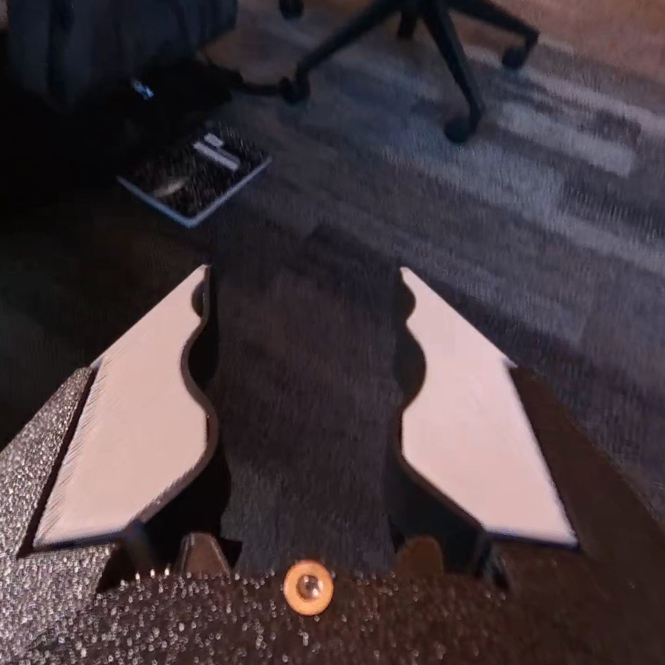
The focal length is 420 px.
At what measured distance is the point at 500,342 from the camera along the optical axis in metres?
0.722

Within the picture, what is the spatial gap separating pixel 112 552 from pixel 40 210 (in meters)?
0.878

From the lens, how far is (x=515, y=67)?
1.142 meters

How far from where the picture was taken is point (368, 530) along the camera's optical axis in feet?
1.844

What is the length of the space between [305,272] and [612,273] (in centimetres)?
57.9

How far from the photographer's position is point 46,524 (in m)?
0.061

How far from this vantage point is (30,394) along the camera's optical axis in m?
0.582

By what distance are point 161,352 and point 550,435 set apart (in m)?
0.081

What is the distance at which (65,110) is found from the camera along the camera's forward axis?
0.586 metres

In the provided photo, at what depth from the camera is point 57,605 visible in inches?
2.08

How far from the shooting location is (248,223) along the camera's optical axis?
2.553ft

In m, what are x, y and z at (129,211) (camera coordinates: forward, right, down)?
(0.757, -0.379, -0.227)

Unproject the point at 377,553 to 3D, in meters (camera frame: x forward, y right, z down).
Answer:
(0.551, 0.054, 0.277)

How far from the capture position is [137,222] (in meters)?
0.748

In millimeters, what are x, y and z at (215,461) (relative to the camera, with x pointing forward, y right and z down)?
(72, -20, 22)
